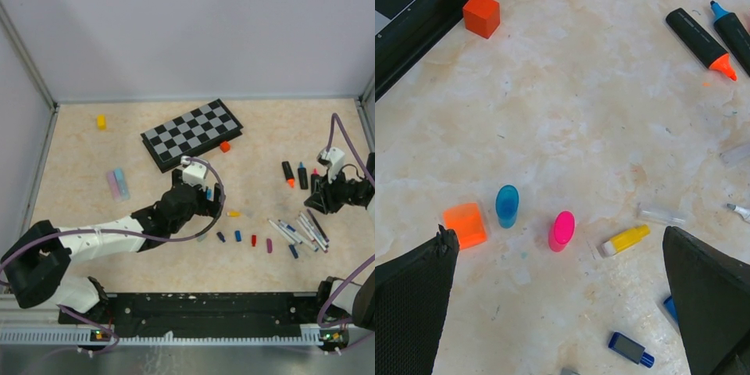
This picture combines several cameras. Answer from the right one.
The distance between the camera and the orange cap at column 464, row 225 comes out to twenty-six centimetres.
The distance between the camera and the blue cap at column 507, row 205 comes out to twenty-five centimetres.
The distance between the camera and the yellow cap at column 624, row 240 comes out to twenty-seven centimetres.
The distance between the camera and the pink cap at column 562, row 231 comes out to twenty-five centimetres.
